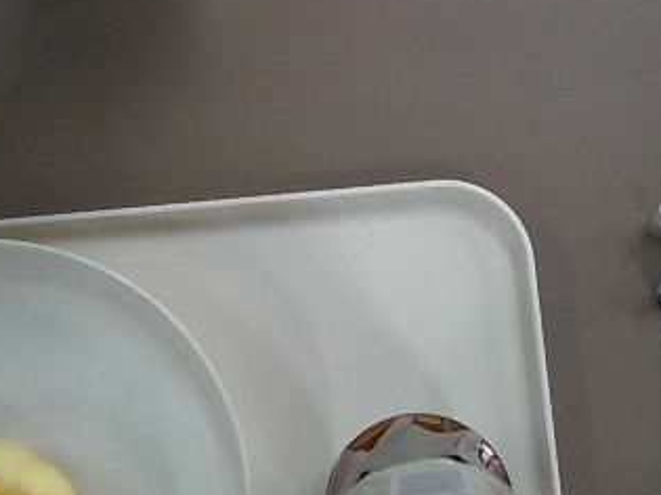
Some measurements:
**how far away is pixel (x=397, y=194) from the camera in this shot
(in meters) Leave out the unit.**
0.386

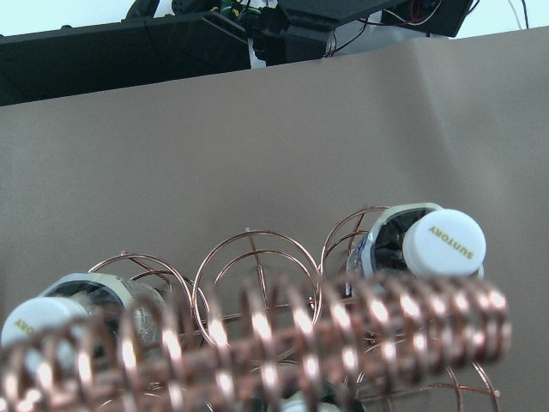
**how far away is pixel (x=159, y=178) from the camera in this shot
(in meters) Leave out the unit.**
0.426

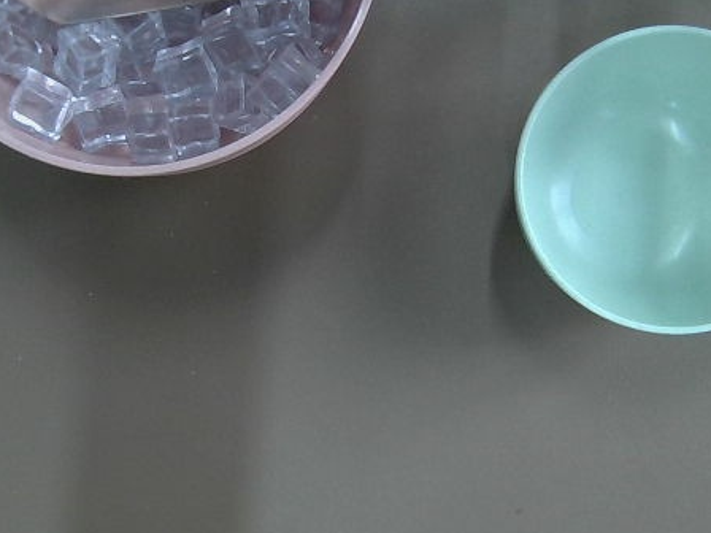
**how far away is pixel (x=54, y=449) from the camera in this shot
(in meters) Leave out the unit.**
0.368

